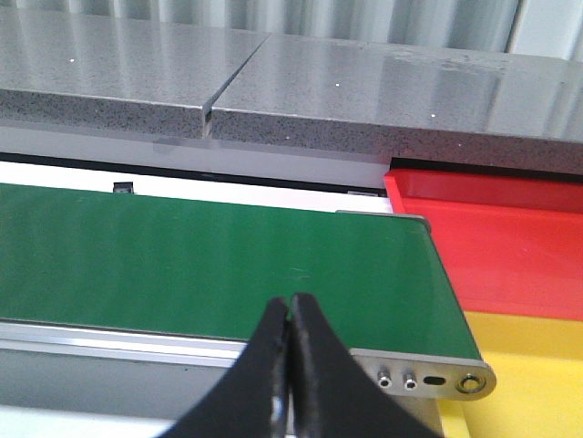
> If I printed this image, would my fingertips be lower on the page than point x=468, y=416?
No.
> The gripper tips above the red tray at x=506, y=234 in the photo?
No.
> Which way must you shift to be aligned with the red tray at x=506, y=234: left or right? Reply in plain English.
I'm going with right.
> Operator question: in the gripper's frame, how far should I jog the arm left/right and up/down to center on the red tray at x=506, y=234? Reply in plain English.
You'd move 0.234 m to the right and 0.130 m down.
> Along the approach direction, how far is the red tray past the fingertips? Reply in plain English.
0.359 m more.
